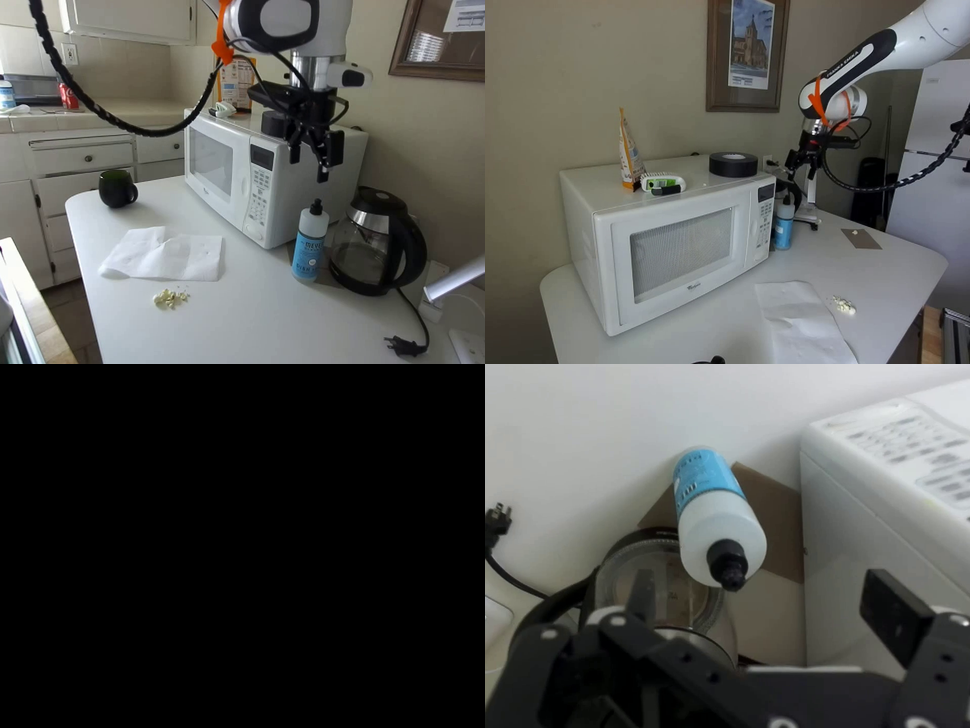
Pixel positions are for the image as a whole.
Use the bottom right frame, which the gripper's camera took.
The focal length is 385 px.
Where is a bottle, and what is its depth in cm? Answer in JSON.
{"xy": [715, 513], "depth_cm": 25.5}
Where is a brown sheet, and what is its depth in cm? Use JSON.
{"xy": [770, 519], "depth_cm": 45.5}
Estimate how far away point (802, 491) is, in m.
0.423
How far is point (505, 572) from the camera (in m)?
0.466
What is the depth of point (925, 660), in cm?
9.0
